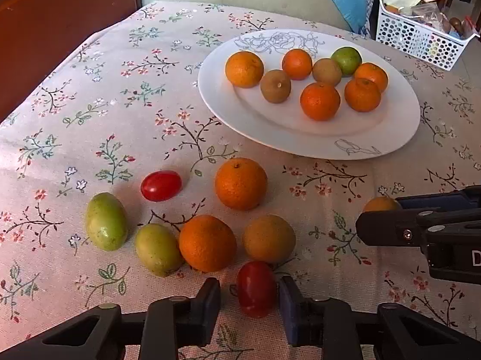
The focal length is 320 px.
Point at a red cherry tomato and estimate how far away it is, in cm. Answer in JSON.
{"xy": [257, 289], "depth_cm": 15.5}
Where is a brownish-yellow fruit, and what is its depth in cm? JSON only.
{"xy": [269, 238], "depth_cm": 16.7}
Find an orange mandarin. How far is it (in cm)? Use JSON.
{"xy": [207, 243], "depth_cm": 16.3}
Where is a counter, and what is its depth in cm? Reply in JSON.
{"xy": [453, 165], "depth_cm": 24.5}
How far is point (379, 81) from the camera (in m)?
0.26
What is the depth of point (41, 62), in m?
0.28
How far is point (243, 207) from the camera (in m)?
0.20
